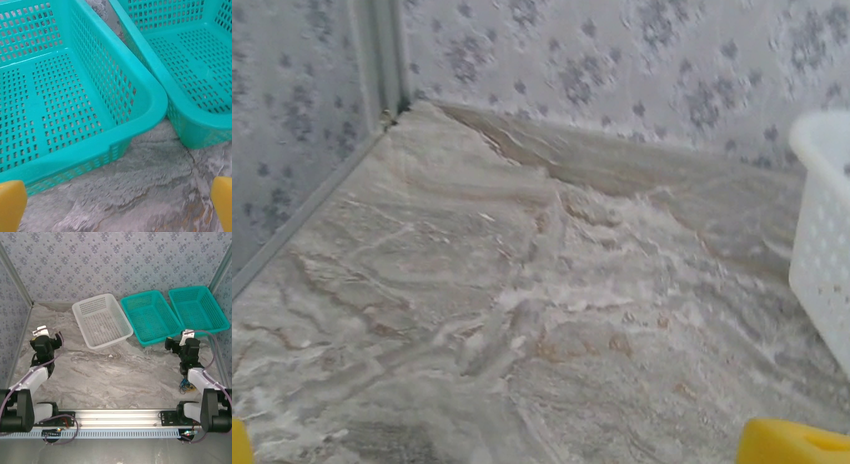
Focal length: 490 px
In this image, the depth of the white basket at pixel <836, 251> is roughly 0.247 metres.
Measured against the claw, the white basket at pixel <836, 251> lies right.
